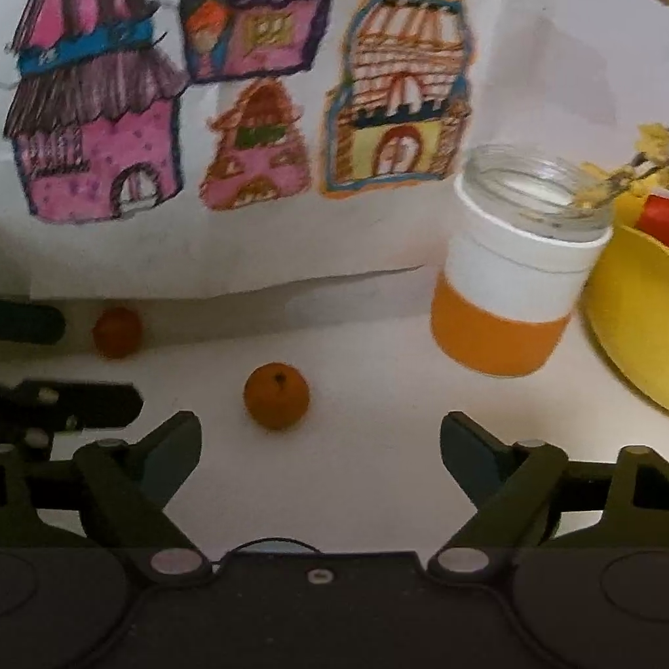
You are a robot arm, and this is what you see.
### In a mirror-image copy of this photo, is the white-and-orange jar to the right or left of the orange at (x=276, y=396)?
left

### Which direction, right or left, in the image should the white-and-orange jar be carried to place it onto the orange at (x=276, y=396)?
left

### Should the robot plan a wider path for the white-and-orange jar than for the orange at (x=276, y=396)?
yes

